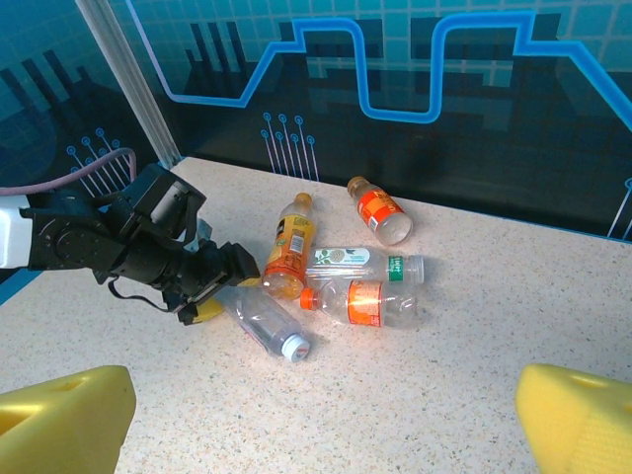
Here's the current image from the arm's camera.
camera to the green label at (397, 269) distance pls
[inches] 20.3
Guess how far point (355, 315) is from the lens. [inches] 19.3
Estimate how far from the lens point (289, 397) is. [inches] 18.4
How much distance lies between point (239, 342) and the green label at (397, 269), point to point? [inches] 9.4
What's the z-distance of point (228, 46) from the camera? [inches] 27.0
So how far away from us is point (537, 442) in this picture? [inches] 3.4
